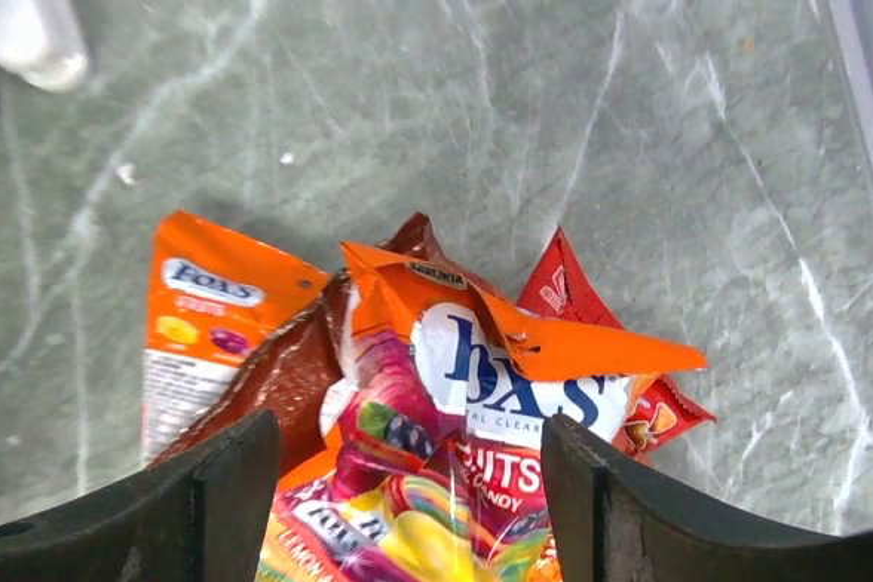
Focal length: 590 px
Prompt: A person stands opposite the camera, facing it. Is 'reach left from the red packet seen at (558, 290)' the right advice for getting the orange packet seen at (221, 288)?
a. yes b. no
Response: b.

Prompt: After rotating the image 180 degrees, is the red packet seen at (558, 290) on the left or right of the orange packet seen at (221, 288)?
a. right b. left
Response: b.

